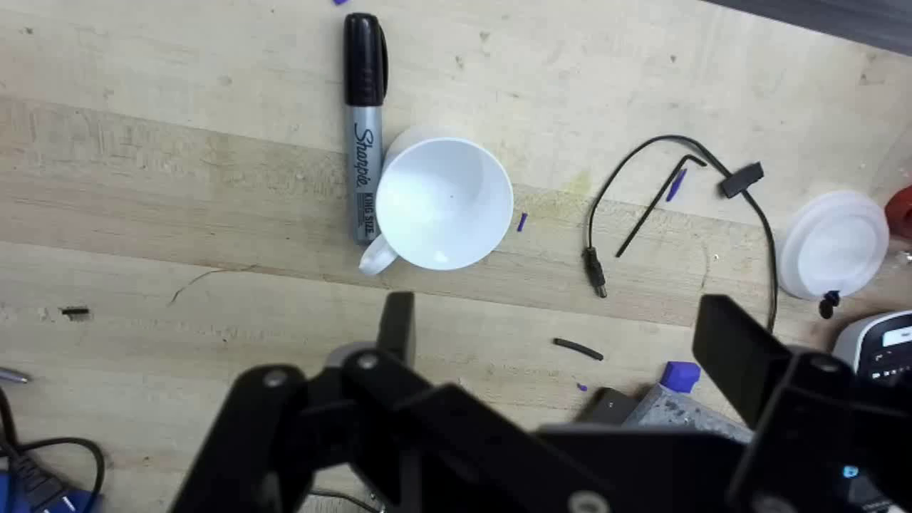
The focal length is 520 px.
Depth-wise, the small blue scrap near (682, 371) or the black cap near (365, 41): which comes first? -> That would be the black cap.
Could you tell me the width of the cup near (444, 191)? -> Best guess: 0.072 metres.
